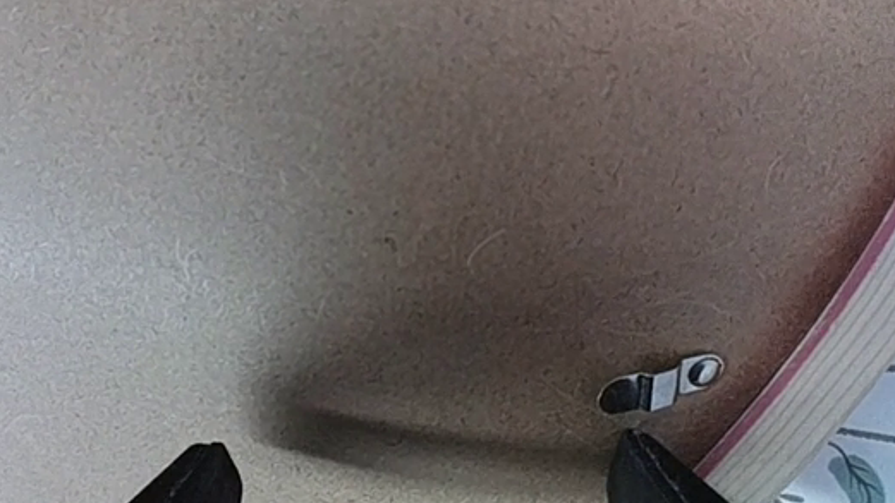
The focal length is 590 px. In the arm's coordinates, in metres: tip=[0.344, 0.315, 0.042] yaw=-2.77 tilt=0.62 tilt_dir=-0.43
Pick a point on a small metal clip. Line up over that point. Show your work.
Small metal clip: at (639, 392)
Going straight down, the gripper lands at: (438, 456)
Gap right in the image ≈ 0.034 m
Gap up in the image ≈ 0.011 m
Image right, in the arm's axes = (cos(yaw), sin(yaw)) = (cos(-2.77), sin(-2.77)) = (-0.932, -0.363)
Image up, in the arm's axes = (-sin(yaw), cos(yaw)) = (0.363, -0.932)
Move = gap right × image right + gap up × image up = 0.034 × (-0.932, -0.363) + 0.011 × (0.363, -0.932) = (-0.028, -0.023) m
New position = tip + move = (0.344, 0.315) + (-0.028, -0.023) = (0.316, 0.292) m
Distance to move = √((-0.028)² + (-0.023)²) = 0.036 m
Lined up already (within 0.02 m)? 0.036 ≥ 0.02, so no
